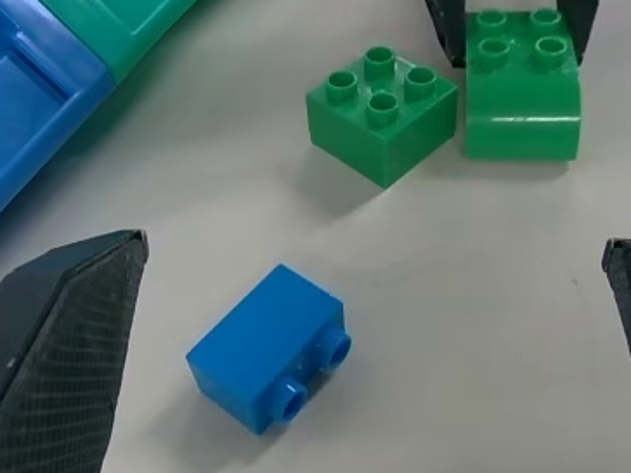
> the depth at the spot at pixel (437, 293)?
16.9 centimetres.
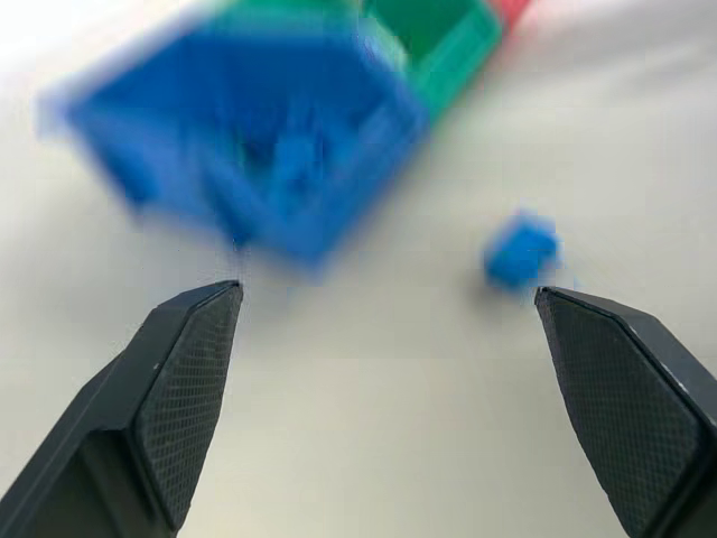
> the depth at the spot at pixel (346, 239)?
23.7 centimetres.
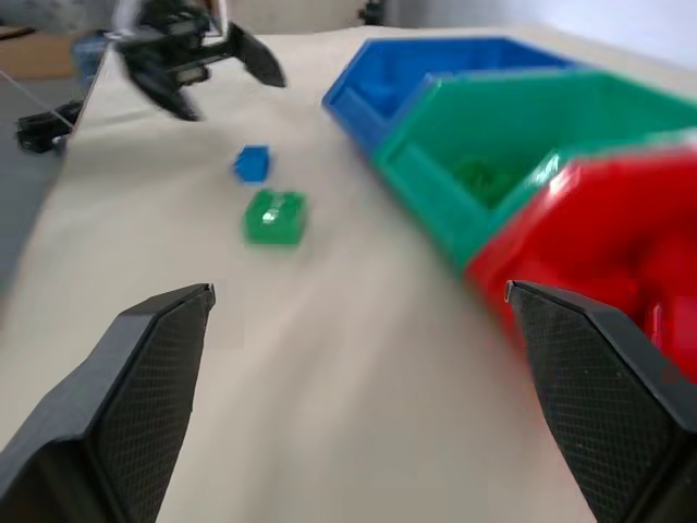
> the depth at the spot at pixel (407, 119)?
27.3 centimetres.
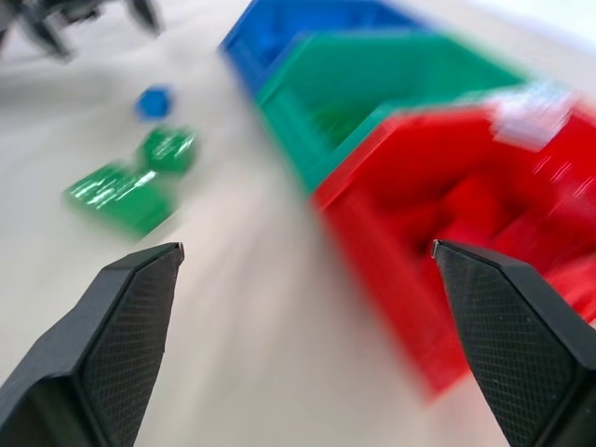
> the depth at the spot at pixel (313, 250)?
22.0 centimetres.
